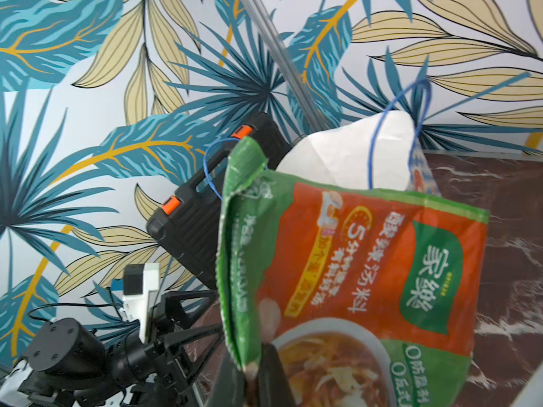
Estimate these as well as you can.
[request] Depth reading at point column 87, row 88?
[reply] roughly 0.574 m
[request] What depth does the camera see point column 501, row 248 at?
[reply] roughly 0.463 m
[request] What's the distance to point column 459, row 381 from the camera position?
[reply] roughly 0.132 m
